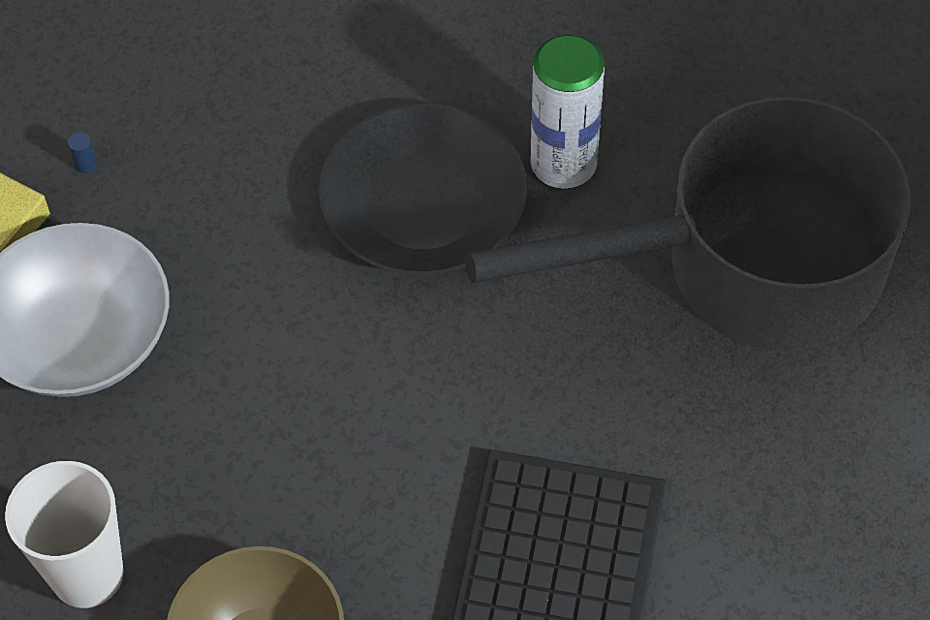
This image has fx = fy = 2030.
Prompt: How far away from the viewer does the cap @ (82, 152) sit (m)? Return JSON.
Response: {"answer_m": 1.60}

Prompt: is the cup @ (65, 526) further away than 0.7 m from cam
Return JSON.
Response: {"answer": true}

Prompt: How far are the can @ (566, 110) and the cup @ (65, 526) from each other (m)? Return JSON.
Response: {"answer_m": 0.47}

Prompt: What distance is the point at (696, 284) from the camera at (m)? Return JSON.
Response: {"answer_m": 1.51}

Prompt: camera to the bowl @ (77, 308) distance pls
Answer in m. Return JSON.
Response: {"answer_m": 1.55}

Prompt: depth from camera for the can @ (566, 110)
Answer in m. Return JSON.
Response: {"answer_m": 1.51}

